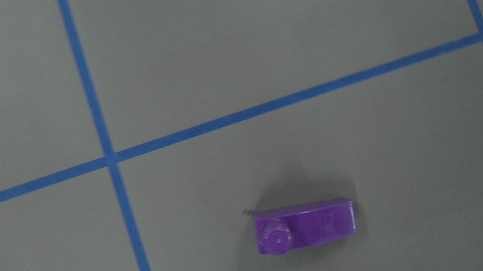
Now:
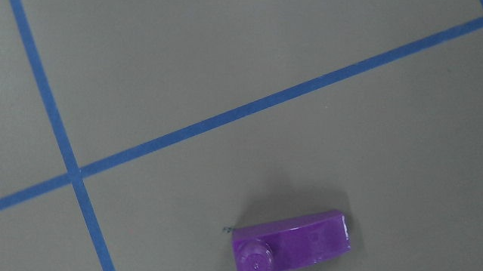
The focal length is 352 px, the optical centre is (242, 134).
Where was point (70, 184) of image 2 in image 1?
[106, 167]
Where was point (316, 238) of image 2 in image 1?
[328, 221]
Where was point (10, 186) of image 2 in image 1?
[50, 167]
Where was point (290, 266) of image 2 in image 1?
[305, 244]
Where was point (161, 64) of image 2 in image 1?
[193, 62]
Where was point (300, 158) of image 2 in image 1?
[314, 152]
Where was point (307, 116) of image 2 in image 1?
[321, 114]
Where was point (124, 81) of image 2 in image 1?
[159, 76]
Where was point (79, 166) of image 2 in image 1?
[115, 151]
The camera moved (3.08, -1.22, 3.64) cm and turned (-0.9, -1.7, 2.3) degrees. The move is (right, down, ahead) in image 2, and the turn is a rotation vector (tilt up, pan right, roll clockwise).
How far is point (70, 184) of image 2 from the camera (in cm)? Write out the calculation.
Same point in image 1: (106, 167)
Lens distortion: small
With the camera's turn undone = (106, 167) rotated by (0.9, 1.7, -2.3) degrees = (119, 166)
Shift in x = 119 - 70 = 49 px
Pixels from centre = 119 - 242 = -123 px
Depth = (focal length × move right - pixels from centre × move ahead) / shift = (352 × 3.08 - (-123) × 3.64) / 49 = (1084.16 - (-447.72)) / 49 = 1531.88 / 49 = 31.3 cm
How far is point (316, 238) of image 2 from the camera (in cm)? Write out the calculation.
Same point in image 1: (328, 221)
Lens distortion: small
With the camera's turn undone = (328, 221) rotated by (0.9, 1.7, -2.3) degrees = (342, 212)
Shift in x = 342 - 316 = 26 px
Pixels from centre = 342 - 242 = 100 px
Depth = (focal length × move right - pixels from centre × move ahead) / shift = (352 × 3.08 - 100 × 3.64) / 26 = (1084.16 - 364) / 26 = 720.16 / 26 = 27.7 cm
